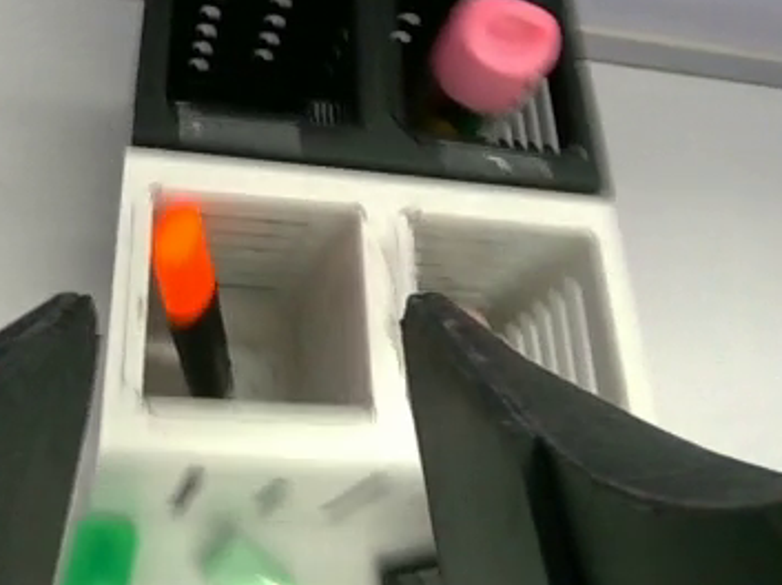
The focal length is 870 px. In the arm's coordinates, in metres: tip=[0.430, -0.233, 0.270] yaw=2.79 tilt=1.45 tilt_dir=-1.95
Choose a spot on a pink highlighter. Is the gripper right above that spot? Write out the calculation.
Pink highlighter: at (495, 47)
Where the gripper would land: (114, 561)
Gap right in the picture ≈ 0.120 m
Gap up in the picture ≈ 0.172 m
Picture right, in the arm's axes = (cos(yaw), sin(yaw)) = (cos(2.79), sin(2.79)) = (-0.939, 0.344)
Picture up, in the arm's axes = (-sin(yaw), cos(yaw)) = (-0.344, -0.939)
Move = gap right × picture right + gap up × picture up = 0.120 × (-0.939, 0.344) + 0.172 × (-0.344, -0.939) = (-0.172, -0.120) m
Goal = tip + move = (0.430, -0.233) + (-0.172, -0.120) = (0.258, -0.353) m
Length of the move = √((-0.172)² + (-0.120)²) = 0.210 m
Lined up (within 0.02 m)? 0.210 ≥ 0.02, so no
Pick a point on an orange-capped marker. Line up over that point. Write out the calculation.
Orange-capped marker: at (191, 304)
Where the gripper would land: (114, 561)
Gap right in the picture ≈ 0.010 m
Gap up in the picture ≈ 0.063 m
Picture right, in the arm's axes = (cos(yaw), sin(yaw)) = (cos(2.79), sin(2.79)) = (-0.939, 0.344)
Picture up, in the arm's axes = (-sin(yaw), cos(yaw)) = (-0.344, -0.939)
Move = gap right × picture right + gap up × picture up = 0.010 × (-0.939, 0.344) + 0.063 × (-0.344, -0.939) = (-0.031, -0.056) m
Goal = tip + move = (0.430, -0.233) + (-0.031, -0.056) = (0.399, -0.289) m
Length of the move = √((-0.031)² + (-0.056)²) = 0.064 m
Lined up to begin with (within 0.02 m)? 0.064 ≥ 0.02, so no
